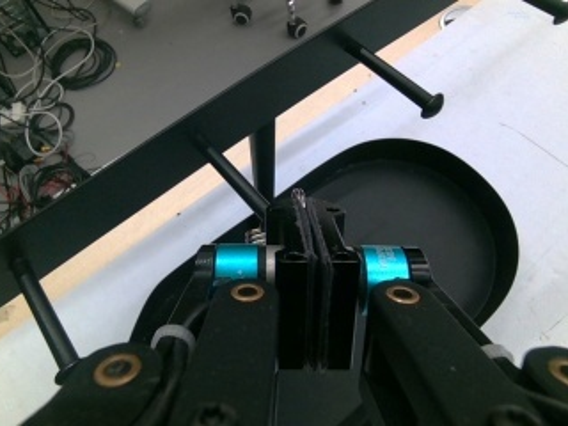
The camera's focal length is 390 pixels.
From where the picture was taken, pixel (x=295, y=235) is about 0.095 metres away.
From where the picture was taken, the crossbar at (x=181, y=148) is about 0.122 metres away.
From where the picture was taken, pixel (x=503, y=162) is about 0.328 metres away.
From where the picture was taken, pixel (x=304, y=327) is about 0.085 metres away.
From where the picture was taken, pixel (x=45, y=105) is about 1.197 metres away.
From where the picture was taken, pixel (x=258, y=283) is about 0.076 metres away.
